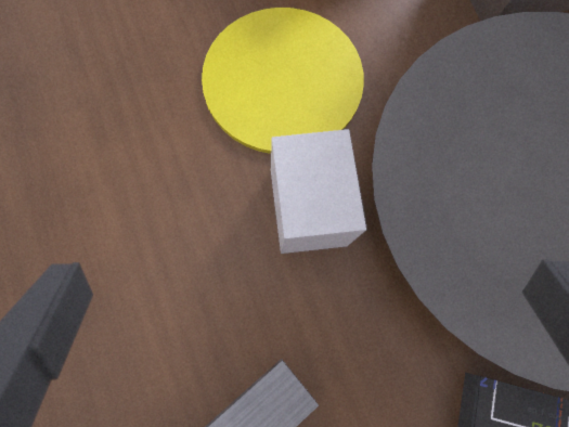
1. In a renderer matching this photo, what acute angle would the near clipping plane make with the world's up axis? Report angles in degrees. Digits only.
75
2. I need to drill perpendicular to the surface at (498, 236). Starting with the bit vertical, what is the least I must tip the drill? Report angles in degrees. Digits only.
0
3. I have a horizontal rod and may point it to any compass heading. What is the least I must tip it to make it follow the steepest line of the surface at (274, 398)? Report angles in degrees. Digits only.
0
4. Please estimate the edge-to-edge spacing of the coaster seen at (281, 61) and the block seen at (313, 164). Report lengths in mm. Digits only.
8
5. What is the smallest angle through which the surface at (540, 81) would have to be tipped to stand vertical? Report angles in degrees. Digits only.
67
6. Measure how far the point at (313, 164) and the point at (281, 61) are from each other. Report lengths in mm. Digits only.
83
